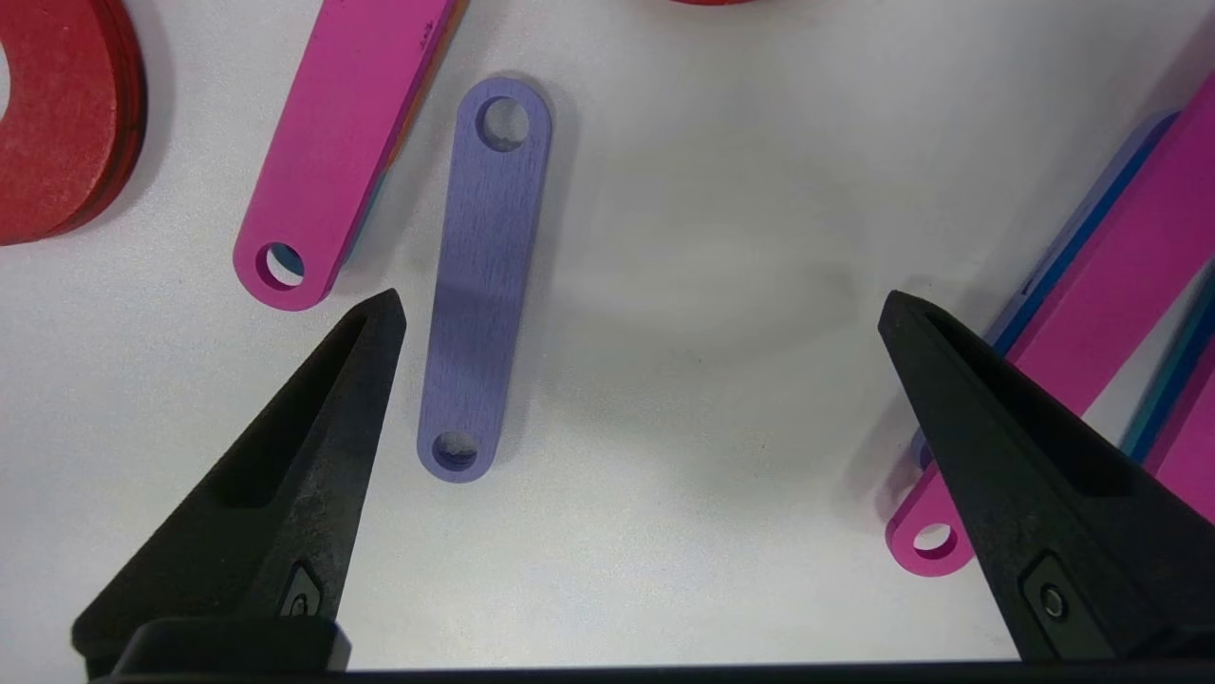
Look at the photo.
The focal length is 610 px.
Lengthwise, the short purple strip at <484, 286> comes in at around 8.8 cm.
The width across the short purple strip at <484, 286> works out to 1.9 cm.
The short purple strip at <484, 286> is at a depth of 12.9 cm.
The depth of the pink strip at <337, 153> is 11.8 cm.
